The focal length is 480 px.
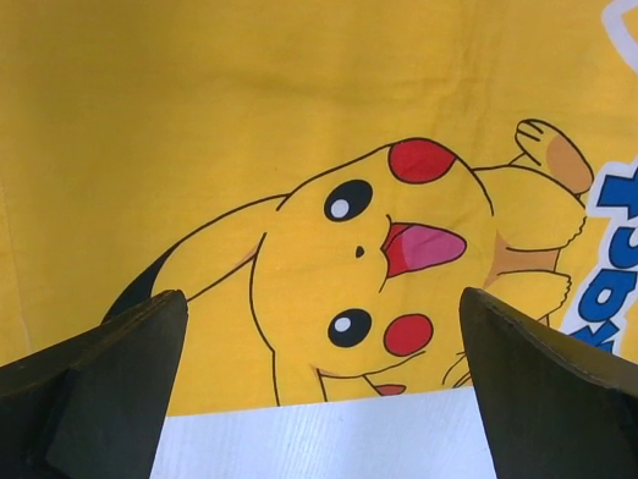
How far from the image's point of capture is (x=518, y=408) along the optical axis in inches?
4.10

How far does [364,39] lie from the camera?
0.759 feet

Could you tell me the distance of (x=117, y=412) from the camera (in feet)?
0.33

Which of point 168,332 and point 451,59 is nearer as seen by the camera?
point 168,332

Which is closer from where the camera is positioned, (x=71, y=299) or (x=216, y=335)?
(x=71, y=299)

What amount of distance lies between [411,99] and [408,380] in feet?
0.64

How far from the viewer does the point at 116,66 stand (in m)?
0.21

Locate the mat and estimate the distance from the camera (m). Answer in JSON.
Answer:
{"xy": [287, 105], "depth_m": 0.236}

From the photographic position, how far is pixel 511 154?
28.0cm

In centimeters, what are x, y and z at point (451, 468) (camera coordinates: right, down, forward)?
(11.1, 19.1, 39.5)

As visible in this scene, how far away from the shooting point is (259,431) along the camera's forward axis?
32.4cm

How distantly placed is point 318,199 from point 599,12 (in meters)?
0.18

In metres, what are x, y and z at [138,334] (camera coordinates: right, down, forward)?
(-0.043, 0.022, 0.113)

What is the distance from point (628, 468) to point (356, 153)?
20.6cm

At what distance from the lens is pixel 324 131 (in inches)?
9.69

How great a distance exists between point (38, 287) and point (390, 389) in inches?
9.05

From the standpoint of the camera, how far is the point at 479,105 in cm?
26.2

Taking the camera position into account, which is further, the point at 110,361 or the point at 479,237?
the point at 479,237
